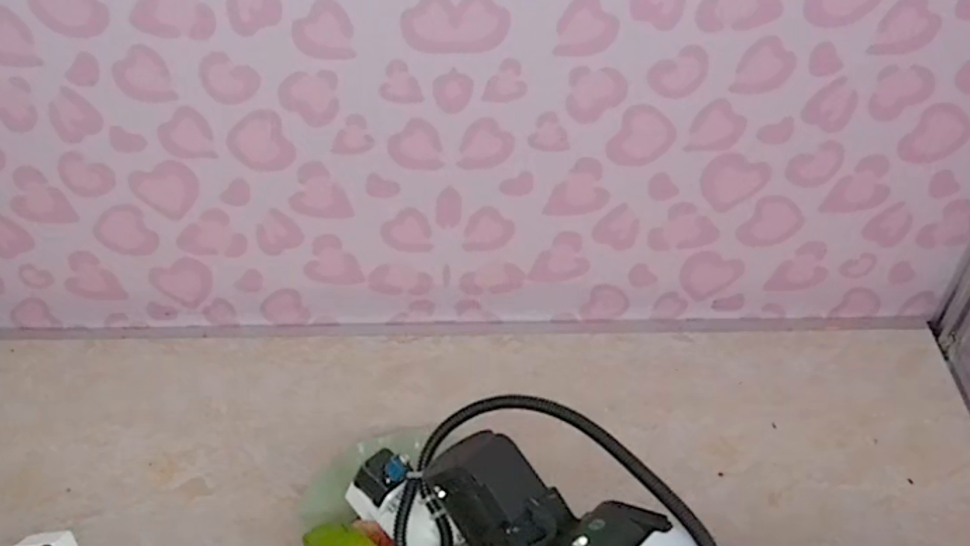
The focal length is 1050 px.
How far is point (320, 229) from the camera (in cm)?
115.8
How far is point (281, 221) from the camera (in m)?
1.157
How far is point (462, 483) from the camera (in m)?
0.683
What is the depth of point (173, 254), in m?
1.183
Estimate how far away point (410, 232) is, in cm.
116.7
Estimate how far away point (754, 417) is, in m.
1.158
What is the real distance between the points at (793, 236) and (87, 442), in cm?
81.5
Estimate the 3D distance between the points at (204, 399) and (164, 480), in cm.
12.5
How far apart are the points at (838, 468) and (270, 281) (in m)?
0.659
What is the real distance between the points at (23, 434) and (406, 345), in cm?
44.1
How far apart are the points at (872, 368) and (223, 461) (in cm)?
74.5
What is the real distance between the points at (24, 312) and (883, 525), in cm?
98.5
